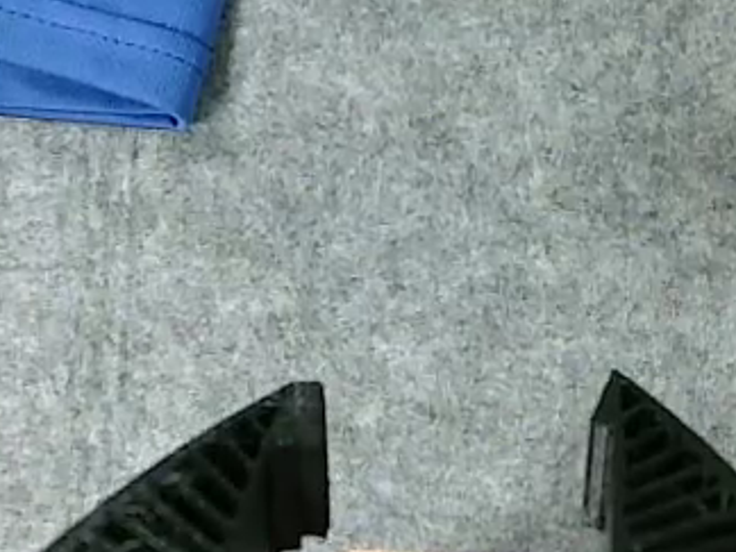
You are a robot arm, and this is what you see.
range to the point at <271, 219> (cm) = 23.3
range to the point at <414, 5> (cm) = 22.4
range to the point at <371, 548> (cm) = 24.0
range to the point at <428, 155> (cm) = 22.7
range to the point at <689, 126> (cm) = 22.1
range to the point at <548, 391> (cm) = 23.1
